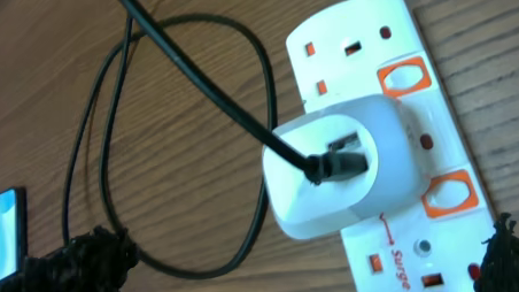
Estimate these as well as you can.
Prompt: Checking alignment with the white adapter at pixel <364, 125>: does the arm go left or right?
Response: right

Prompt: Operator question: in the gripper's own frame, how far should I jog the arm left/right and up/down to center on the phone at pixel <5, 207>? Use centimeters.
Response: left: 31.6 cm, down: 17.8 cm

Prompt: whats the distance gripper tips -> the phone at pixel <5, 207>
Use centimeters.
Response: roughly 43.2 cm

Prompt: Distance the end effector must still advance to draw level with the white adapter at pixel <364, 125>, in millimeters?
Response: roughly 54 mm

